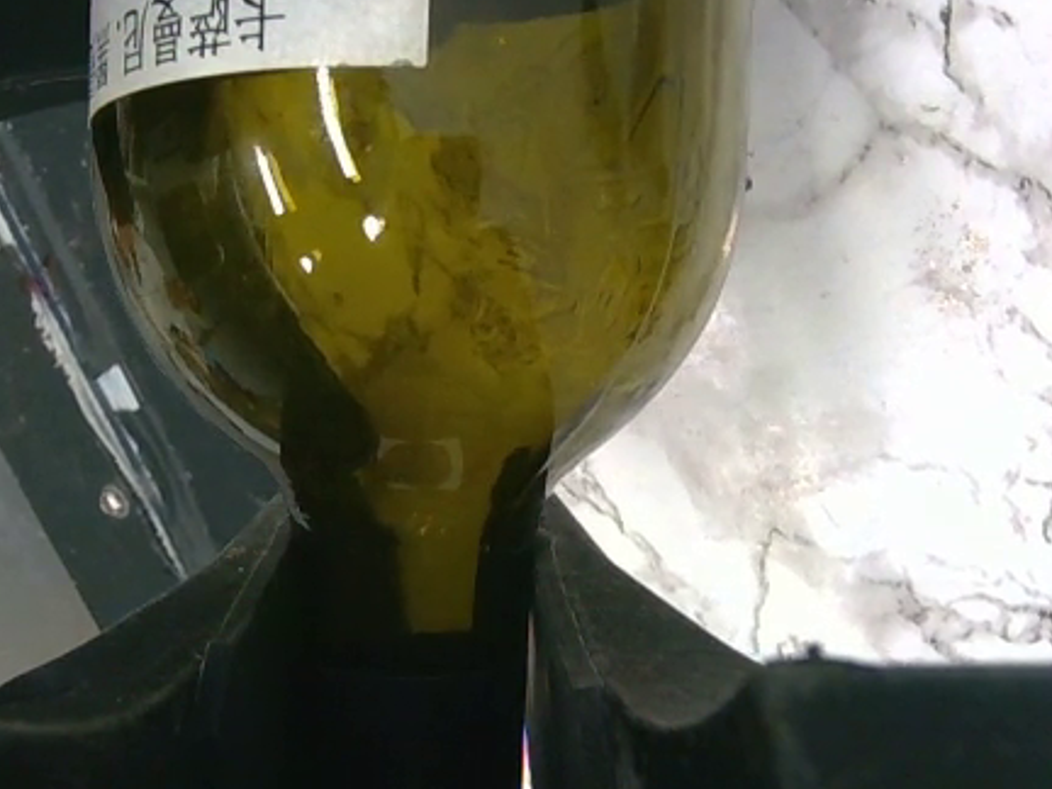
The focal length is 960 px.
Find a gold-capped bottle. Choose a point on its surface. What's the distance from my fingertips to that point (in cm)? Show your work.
Where the fingertips would meet: pixel (427, 502), depth ≈ 14.9 cm
Gold-capped bottle: pixel (422, 30), depth ≈ 7.7 cm
Ahead = object depth - fingertip depth = 7.7 - 14.9 = -7.2 cm
Right of the fingertips ≈ 0.2 cm
Down from the fingertips ≈ -4.8 cm
Straight-line distance = √(ahead² + right² + down²) = √((-7.2)² + 0.2² + (-4.8)²) = 8.7 cm
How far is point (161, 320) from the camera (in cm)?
9.6
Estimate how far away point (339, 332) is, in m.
0.09
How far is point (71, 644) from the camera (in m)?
0.38
